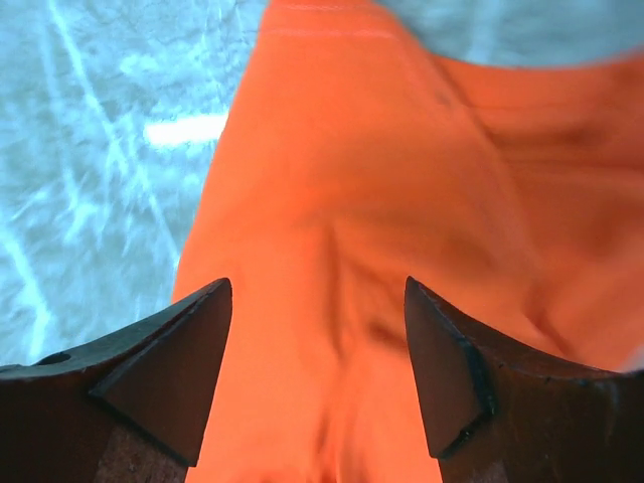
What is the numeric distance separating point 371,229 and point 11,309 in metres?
0.25

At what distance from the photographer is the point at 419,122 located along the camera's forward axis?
0.17 meters

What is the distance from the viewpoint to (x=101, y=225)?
0.22 meters

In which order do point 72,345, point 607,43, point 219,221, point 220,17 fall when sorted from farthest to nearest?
1. point 72,345
2. point 219,221
3. point 220,17
4. point 607,43

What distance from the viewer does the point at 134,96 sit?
19.2cm

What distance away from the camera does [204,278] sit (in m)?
0.21

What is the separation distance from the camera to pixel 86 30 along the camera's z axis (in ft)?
0.61

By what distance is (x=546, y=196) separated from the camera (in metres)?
0.17

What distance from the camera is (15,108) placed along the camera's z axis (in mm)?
207

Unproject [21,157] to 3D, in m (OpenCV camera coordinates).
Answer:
(-0.171, -0.045, 0.217)

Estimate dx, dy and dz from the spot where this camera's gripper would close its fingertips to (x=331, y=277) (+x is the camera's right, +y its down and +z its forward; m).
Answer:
(0.006, 0.000, 0.047)

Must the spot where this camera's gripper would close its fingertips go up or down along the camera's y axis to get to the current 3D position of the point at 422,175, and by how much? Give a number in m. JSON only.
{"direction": "up", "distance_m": 0.047}

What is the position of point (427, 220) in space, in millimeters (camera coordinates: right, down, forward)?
(44, -9, 181)

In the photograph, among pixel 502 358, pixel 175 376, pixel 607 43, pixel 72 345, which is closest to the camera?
pixel 502 358

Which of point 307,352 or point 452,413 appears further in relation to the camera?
point 307,352

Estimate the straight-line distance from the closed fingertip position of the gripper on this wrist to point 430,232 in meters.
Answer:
0.07

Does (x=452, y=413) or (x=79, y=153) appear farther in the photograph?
(x=79, y=153)

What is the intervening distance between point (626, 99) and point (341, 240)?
5.02 inches

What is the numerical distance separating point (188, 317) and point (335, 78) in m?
0.12

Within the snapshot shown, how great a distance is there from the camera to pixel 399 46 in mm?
160

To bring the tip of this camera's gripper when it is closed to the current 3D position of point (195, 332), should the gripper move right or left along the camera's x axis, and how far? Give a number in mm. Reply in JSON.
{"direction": "left", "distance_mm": 32}

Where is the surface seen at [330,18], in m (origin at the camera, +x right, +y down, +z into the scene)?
(0.000, -0.091, 0.161)

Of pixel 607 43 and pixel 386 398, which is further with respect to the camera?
pixel 386 398

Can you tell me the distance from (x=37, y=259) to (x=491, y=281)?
26.1 centimetres

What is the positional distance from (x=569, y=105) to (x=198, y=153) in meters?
0.17

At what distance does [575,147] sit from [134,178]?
0.21 meters

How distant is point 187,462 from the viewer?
0.10 metres
